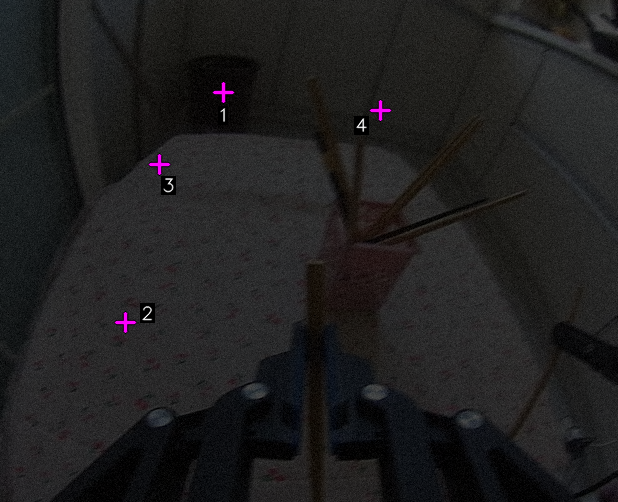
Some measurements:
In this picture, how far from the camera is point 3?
~454mm
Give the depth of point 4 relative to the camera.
~1214mm
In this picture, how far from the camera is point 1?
~858mm
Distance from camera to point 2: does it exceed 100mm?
yes
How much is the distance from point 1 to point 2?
~833mm
